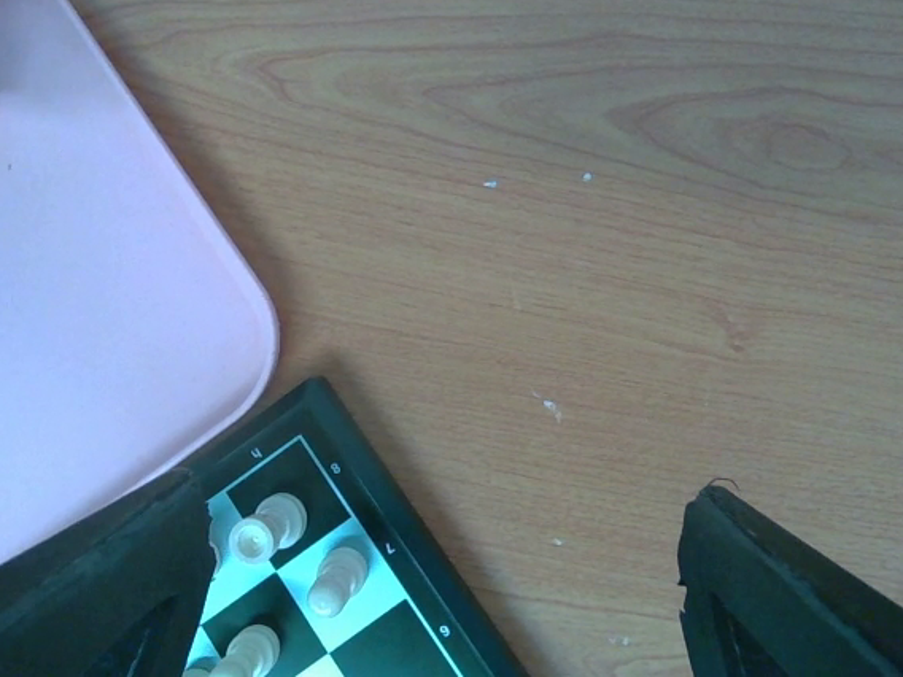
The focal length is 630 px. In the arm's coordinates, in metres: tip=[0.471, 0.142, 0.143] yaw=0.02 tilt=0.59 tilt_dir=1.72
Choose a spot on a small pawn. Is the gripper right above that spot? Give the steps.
Small pawn: pixel (341, 577)
Where the gripper would land: (482, 437)
Offset right in the picture ≈ -0.042 m
Offset up in the picture ≈ -0.041 m
Picture right, in the arm's axes = (cos(yaw), sin(yaw)) = (cos(0.02), sin(0.02)) = (1.000, 0.020)
Picture up, in the arm's axes = (-sin(yaw), cos(yaw)) = (-0.020, 1.000)
Move = offset right × picture right + offset up × picture up = -0.042 × (1.000, 0.020) + (-0.041) × (-0.020, 1.000) = (-0.041, -0.042) m
New position = tip + move = (0.471, 0.142) + (-0.041, -0.042) = (0.430, 0.100) m
Distance to move = √((-0.041)² + (-0.042)²) = 0.059 m
Lined up (within 0.02 m)? 0.059 ≥ 0.02, so no
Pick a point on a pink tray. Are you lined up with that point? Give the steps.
Pink tray: pixel (104, 326)
Where the gripper would land: (482, 437)
Offset right in the picture ≈ -0.145 m
Offset up in the picture ≈ 0.038 m
Picture right, in the arm's axes = (cos(yaw), sin(yaw)) = (cos(0.02), sin(0.02)) = (1.000, 0.020)
Picture up, in the arm's axes = (-sin(yaw), cos(yaw)) = (-0.020, 1.000)
Move = offset right × picture right + offset up × picture up = -0.145 × (1.000, 0.020) + 0.038 × (-0.020, 1.000) = (-0.146, 0.035) m
New position = tip + move = (0.471, 0.142) + (-0.146, 0.035) = (0.325, 0.177) m
Distance to move = √((-0.146)² + 0.035²) = 0.150 m
Lined up (within 0.02 m)? 0.150 ≥ 0.02, so no
